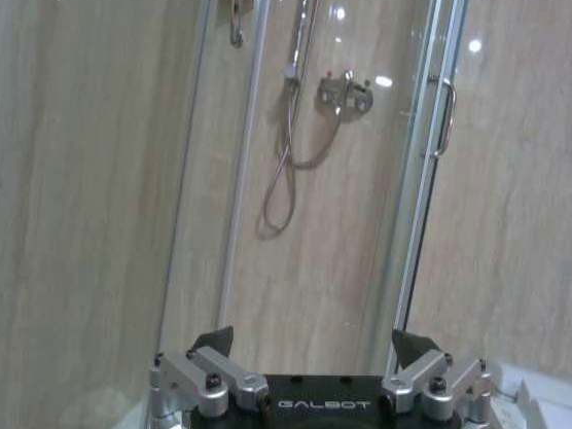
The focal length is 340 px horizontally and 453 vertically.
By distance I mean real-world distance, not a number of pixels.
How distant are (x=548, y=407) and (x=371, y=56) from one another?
105.0cm

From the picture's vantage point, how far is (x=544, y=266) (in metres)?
1.229

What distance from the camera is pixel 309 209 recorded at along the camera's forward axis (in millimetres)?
1324

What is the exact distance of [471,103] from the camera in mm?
1253

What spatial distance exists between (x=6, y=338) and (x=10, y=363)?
3.5 cm

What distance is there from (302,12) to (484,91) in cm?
72.6

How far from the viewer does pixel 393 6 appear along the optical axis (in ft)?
4.238

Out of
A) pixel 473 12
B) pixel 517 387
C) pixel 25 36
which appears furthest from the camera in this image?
pixel 473 12

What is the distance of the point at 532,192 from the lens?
123.2 centimetres

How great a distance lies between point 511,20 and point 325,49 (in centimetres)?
69.6

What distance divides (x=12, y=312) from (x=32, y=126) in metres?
0.248

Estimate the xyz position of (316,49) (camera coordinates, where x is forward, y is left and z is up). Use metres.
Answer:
(1.316, -0.121, 0.482)

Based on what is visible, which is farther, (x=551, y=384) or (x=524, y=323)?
(x=524, y=323)

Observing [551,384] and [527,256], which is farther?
[527,256]

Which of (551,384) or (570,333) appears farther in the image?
(570,333)

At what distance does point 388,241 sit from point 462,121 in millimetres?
438

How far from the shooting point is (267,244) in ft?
4.404

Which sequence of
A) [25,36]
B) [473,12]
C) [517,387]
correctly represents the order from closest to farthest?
[25,36], [517,387], [473,12]

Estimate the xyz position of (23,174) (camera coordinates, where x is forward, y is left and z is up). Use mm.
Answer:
(586, 447, 51)

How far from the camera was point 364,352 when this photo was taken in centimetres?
130.2

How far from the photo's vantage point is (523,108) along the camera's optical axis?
1.233 m

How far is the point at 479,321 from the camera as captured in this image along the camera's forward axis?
125.6 centimetres

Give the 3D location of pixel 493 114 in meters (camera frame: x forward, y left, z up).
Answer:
(1.244, -0.787, 0.283)
